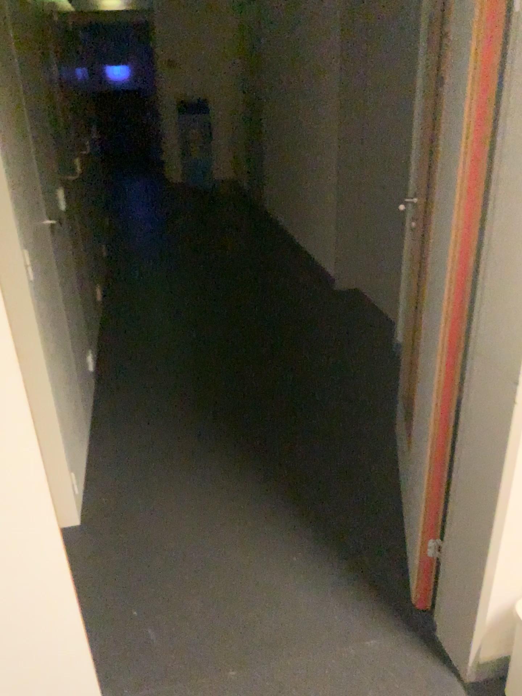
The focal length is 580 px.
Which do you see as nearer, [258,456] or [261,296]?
[258,456]

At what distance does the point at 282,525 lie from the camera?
2.04 m

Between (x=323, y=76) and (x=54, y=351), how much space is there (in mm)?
2824

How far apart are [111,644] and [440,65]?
1729mm

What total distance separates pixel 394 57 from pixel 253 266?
1.98 m

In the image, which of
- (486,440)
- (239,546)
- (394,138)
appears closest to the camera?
(486,440)

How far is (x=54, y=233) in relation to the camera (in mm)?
2367

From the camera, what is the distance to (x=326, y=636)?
1632 mm

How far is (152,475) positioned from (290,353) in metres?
1.22

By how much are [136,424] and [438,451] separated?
5.12 feet

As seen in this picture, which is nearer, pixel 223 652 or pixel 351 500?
pixel 223 652

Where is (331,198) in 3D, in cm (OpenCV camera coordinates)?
(51, -101, 415)

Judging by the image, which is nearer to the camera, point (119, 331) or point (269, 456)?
point (269, 456)

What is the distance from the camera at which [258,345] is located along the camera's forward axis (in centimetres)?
338

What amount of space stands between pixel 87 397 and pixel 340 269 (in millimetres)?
2207

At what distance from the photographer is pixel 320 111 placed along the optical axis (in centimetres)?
403

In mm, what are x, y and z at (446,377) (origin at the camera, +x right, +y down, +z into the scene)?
(440, 89, 1378)

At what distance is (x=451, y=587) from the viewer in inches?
58.8

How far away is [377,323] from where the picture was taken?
11.6 feet

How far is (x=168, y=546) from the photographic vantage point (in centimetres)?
196

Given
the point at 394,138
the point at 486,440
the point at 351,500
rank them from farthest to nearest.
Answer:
the point at 394,138
the point at 351,500
the point at 486,440

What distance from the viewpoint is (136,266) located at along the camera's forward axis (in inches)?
185

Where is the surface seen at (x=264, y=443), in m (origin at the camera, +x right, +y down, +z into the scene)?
(0.02, 0.44, 2.49)
